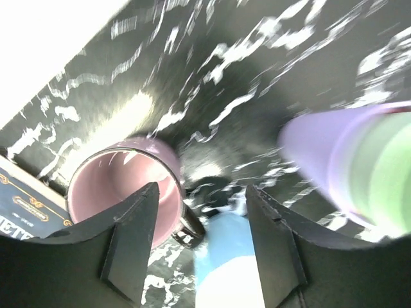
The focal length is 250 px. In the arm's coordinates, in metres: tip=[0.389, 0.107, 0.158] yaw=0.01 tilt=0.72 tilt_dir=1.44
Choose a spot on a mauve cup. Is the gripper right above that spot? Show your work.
Mauve cup: pixel (119, 193)
Spot straight below the gripper: (189, 154)
Offset right in the picture ~ -0.079 m
Offset up in the picture ~ -0.043 m
Picture right, in the arm's axes = (cos(yaw), sin(yaw)) = (cos(0.01), sin(0.01)) = (1.000, 0.010)
Picture up, in the arm's axes = (-sin(yaw), cos(yaw)) = (-0.010, 1.000)
Move = offset right * picture right + offset up * picture up = -0.079 * (1.000, 0.010) + (-0.043) * (-0.010, 1.000) = (-0.079, -0.044) m
Goal = tip + move = (0.389, 0.107) + (-0.079, -0.044) = (0.310, 0.063) m
Length of the move = sqrt((-0.079)**2 + (-0.044)**2) = 0.090 m
Lined up (within 0.02 m)? 0.090 >= 0.02, so no
